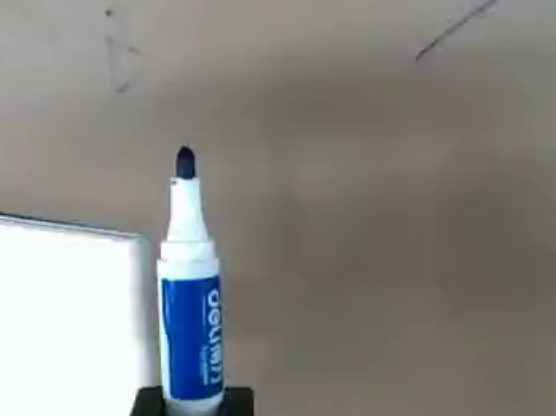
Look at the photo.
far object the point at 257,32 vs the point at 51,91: the point at 51,91
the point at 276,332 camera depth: 25.4cm
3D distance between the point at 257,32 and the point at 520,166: 9.8cm
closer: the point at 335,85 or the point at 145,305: the point at 335,85
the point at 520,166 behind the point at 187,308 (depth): 6.6cm
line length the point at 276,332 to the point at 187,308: 12.1cm
